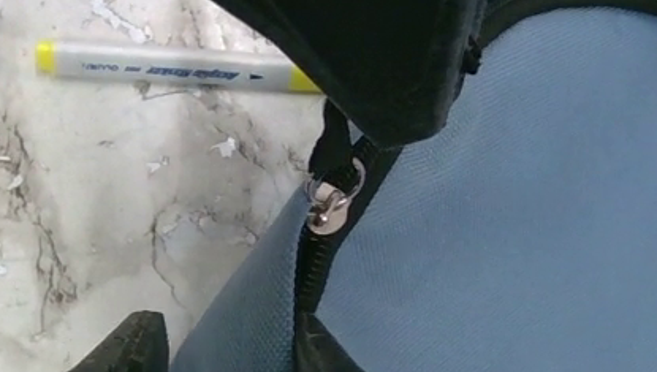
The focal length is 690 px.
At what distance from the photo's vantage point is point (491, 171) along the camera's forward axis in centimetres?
18.6

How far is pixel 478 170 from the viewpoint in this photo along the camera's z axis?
0.604ft

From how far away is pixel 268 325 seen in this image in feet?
0.443

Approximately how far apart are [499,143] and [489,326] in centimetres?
4.9

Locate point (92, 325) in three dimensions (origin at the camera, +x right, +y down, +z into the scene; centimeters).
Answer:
(-8.3, 4.9, 23.2)

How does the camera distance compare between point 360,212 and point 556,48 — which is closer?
point 360,212

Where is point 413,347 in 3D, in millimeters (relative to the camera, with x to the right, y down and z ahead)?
(21, 41, 175)

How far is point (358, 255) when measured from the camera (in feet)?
0.543

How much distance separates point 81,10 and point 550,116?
0.169 m

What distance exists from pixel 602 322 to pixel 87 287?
0.168 m

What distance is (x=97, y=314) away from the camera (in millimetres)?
233

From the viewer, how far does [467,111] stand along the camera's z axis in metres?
0.181

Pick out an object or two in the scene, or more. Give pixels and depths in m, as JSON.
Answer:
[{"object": "yellow-capped highlighter", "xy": [170, 65], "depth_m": 0.250}, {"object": "silver slider", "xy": [331, 197], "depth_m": 0.137}]

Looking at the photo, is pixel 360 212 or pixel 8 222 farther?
pixel 8 222

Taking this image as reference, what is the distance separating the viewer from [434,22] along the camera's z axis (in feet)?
0.318

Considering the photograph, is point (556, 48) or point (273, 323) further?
point (556, 48)

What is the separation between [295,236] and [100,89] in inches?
5.71

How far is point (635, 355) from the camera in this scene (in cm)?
21.5
